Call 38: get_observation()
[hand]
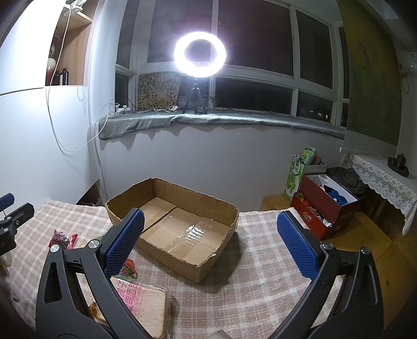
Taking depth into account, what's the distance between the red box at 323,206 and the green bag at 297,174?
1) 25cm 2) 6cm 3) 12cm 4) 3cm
1
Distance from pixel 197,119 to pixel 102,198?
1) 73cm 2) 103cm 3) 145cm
1
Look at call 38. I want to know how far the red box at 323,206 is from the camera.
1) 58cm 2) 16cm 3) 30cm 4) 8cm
1
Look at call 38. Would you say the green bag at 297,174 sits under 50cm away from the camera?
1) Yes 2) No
2
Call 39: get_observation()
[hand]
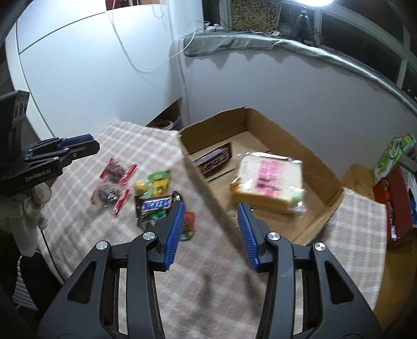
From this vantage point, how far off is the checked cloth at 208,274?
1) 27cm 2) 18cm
2
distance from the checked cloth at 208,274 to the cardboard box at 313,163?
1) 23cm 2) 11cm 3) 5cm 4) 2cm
1
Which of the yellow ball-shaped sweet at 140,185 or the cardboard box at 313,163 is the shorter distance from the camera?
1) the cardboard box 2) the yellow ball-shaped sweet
1
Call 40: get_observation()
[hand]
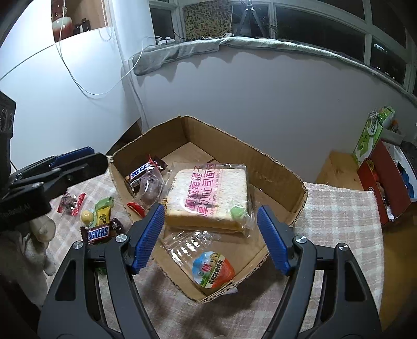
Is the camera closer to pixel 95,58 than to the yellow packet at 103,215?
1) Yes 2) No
2
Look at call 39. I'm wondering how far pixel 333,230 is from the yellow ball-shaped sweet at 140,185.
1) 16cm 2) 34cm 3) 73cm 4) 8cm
2
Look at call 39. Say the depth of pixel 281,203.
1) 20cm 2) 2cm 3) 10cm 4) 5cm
1
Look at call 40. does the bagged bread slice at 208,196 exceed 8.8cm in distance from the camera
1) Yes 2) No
1
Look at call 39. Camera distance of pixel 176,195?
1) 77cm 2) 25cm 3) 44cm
2
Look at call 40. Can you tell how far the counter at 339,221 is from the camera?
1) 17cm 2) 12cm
1
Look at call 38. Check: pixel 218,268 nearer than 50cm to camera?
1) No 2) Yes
2
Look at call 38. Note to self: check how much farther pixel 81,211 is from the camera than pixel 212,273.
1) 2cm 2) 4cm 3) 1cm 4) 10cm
4
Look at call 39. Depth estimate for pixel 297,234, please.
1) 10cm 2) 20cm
2
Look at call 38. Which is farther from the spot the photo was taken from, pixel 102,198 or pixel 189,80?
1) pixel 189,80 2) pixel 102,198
1
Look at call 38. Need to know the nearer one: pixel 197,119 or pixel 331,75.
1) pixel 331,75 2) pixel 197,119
2
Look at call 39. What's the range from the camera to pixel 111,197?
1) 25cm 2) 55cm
1
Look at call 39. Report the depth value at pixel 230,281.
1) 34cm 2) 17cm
2
